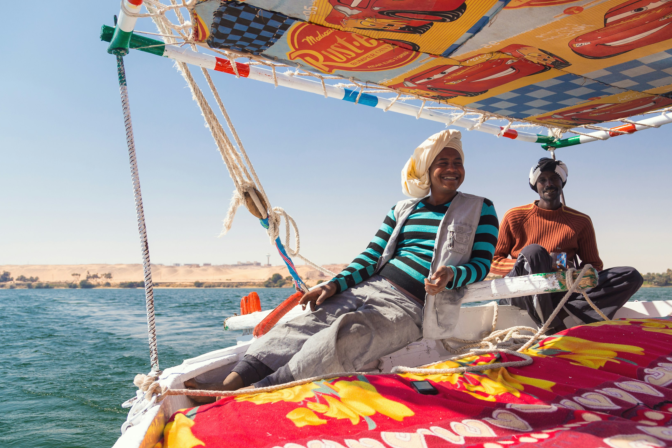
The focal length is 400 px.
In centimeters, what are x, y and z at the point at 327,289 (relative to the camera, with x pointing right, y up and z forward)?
(-4, -31, 188)

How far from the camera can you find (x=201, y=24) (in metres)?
1.62

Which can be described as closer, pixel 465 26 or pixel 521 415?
pixel 521 415

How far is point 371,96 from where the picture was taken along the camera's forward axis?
2.53 metres

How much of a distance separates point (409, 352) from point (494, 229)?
758 millimetres

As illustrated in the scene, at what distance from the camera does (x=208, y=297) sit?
120 ft

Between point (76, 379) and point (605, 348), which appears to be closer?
point (605, 348)

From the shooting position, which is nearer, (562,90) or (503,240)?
(562,90)

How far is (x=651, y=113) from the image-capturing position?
2.76 meters

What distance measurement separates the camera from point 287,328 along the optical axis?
1.72m

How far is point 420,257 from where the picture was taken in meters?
1.94

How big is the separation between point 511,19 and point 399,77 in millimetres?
675

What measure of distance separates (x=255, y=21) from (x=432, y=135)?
103 centimetres

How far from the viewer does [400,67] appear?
2.06 metres

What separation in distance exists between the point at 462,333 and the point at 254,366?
1.32m

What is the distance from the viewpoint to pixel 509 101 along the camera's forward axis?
253 cm

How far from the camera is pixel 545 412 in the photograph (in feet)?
3.60

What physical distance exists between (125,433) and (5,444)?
325cm

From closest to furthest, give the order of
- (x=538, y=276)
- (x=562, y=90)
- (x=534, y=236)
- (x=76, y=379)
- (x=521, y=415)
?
(x=521, y=415) < (x=538, y=276) < (x=562, y=90) < (x=534, y=236) < (x=76, y=379)

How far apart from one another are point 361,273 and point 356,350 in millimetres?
530

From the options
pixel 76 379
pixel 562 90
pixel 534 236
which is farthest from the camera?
pixel 76 379

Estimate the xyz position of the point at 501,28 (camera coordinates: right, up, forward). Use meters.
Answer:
(0.70, 0.82, 1.68)

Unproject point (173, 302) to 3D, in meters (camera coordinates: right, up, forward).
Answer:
(-11.17, -5.43, 27.59)
